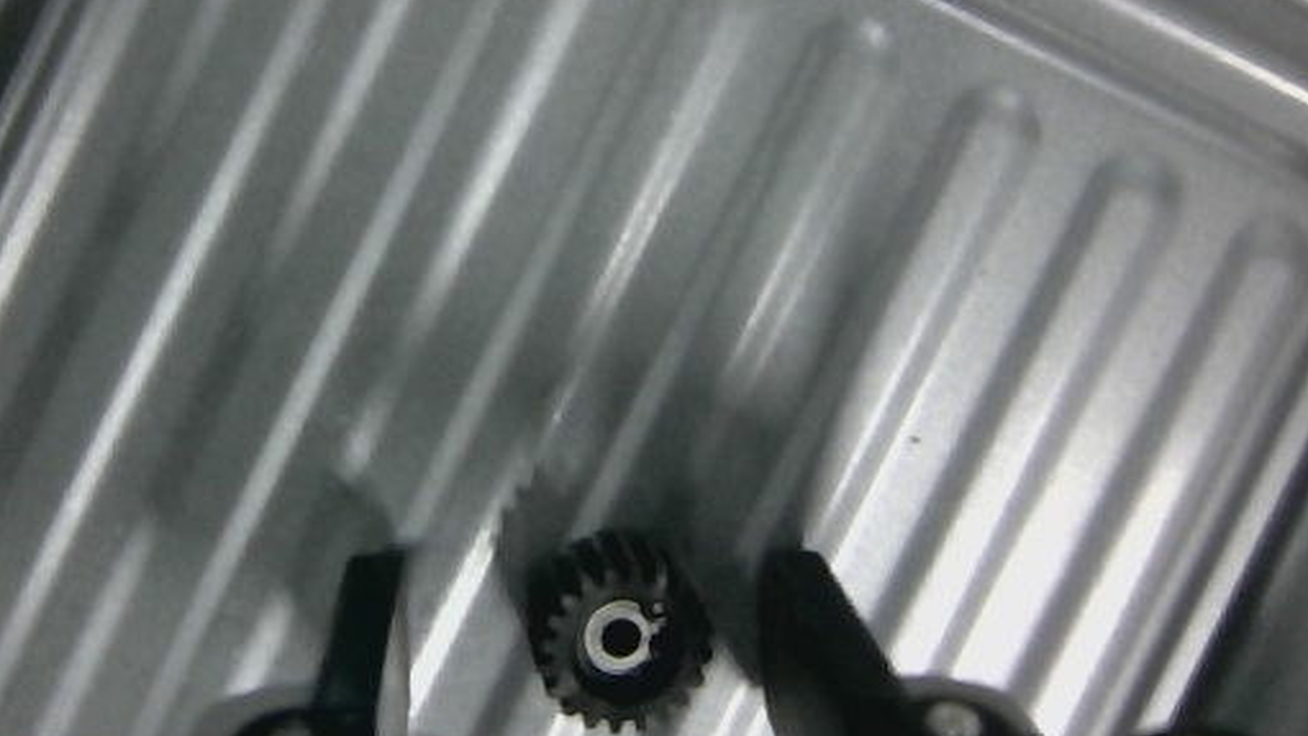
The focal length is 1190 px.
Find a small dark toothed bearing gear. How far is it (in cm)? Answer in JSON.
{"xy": [619, 621], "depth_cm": 14.3}
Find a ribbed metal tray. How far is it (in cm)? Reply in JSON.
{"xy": [442, 57], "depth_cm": 15.0}
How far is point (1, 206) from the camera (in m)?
0.150
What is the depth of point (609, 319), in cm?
15.1
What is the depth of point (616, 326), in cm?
15.1
